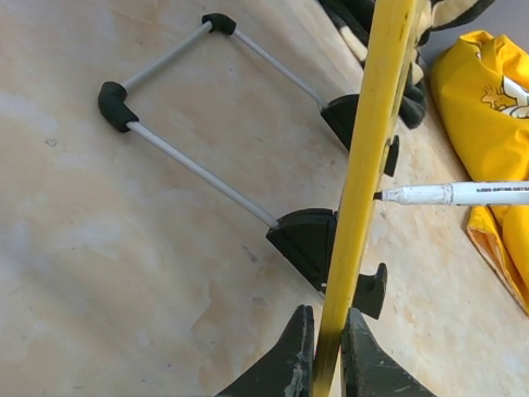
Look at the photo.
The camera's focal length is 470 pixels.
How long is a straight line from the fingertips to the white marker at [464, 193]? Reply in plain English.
Straight-line range from the fingertips to the white marker at [464, 193]: 3.4 inches.

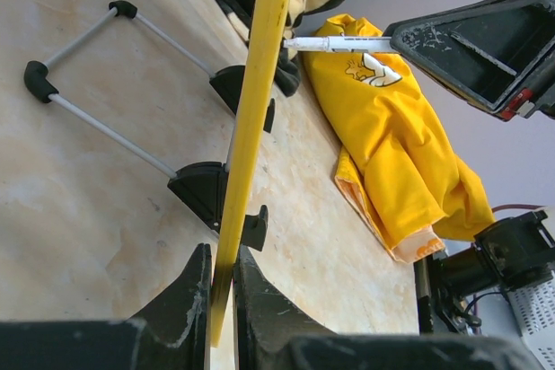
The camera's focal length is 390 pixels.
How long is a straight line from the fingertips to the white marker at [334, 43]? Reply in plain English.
Straight-line range from the fingertips to the white marker at [334, 43]: 6.9 inches.

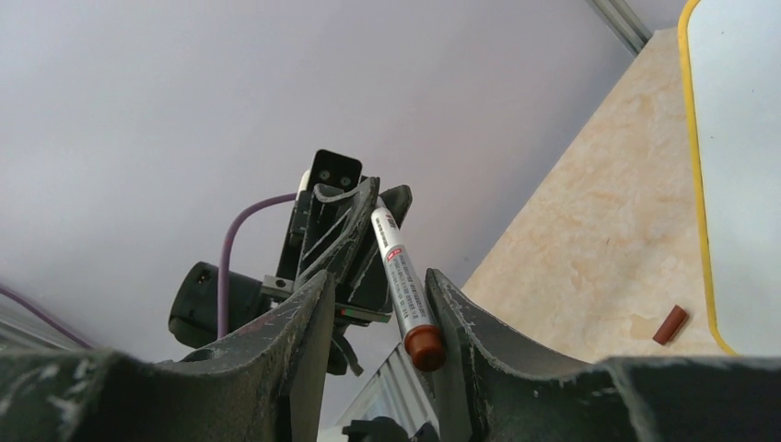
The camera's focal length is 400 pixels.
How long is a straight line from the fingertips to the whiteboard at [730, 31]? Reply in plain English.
Straight-line range from the fingertips to the whiteboard at [730, 31]: 10.4 inches.

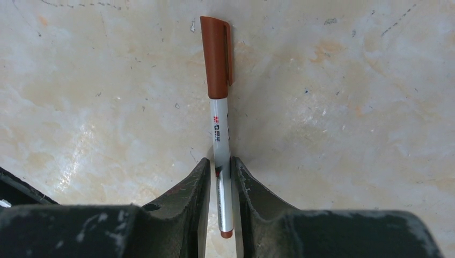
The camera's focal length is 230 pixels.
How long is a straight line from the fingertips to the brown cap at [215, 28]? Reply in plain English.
Straight-line range from the fingertips to the brown cap at [215, 28]: 3.1 inches.

